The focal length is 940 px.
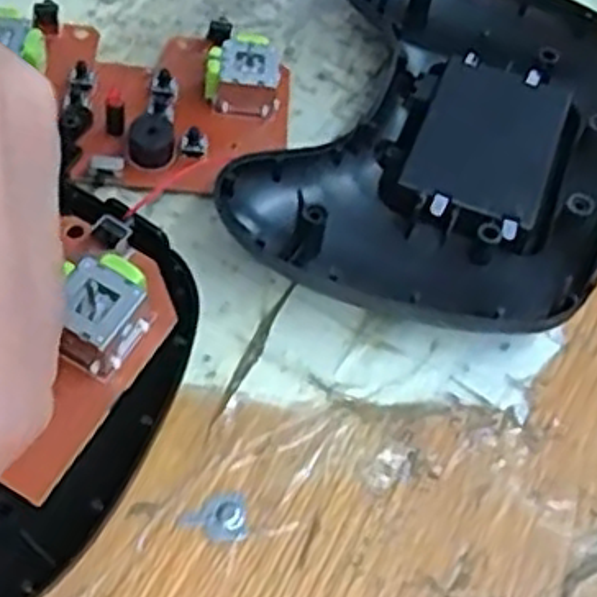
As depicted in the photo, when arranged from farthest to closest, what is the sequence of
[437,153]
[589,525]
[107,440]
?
[437,153], [589,525], [107,440]

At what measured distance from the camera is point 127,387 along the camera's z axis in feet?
0.63

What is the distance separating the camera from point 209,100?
0.837 feet

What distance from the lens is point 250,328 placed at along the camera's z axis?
0.22 metres

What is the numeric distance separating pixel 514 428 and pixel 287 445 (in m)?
0.05

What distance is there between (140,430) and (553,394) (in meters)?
0.10

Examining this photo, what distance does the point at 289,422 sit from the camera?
21.3cm

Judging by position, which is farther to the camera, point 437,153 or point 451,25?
point 451,25

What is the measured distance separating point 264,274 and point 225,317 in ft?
0.05

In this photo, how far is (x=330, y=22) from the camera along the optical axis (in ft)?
0.93

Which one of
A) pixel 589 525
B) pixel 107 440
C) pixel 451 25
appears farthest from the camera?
pixel 451 25

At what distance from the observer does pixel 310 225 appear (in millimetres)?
225

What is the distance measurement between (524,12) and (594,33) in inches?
0.83

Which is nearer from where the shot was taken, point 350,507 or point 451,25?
point 350,507

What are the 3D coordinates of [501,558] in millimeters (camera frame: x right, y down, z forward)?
(42, 54, 203)

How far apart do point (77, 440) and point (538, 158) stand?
5.37 inches

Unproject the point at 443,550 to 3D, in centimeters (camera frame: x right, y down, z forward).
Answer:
(3.0, 5.2, 20.2)

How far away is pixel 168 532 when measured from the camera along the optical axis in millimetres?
197

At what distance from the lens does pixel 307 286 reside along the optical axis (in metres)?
0.22

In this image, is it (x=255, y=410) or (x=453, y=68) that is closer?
(x=255, y=410)

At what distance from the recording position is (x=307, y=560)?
0.649 feet

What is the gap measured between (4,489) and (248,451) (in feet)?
0.17

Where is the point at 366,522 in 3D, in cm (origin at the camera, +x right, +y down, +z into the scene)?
(1.4, 4.7, 20.3)
